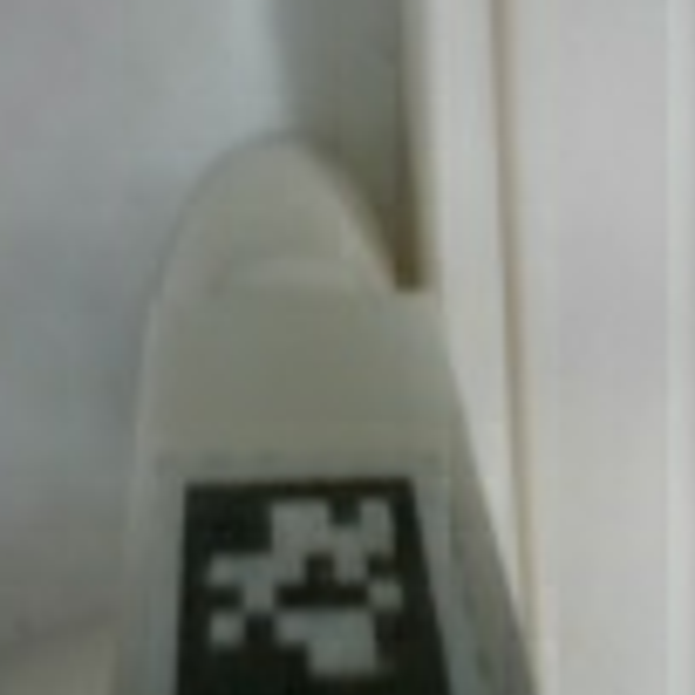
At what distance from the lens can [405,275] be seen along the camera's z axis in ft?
0.478

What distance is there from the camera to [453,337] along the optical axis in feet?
0.398

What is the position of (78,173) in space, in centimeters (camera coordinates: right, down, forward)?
(-3.5, -1.3, 13.8)

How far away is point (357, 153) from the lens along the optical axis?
142 mm

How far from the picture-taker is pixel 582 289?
0.121 metres

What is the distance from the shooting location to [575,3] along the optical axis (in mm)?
114

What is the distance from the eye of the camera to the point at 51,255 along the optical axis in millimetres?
140

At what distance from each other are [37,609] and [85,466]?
0.015 metres

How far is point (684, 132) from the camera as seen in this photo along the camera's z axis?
11.8cm

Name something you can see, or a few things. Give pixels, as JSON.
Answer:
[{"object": "leg", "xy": [323, 562]}]

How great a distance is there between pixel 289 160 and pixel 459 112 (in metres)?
0.030

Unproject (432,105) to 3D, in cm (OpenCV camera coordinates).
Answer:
(0.9, -1.5, 11.7)

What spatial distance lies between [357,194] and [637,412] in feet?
0.126

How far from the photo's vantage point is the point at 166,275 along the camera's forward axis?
0.454 ft

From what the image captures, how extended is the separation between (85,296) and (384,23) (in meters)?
0.044
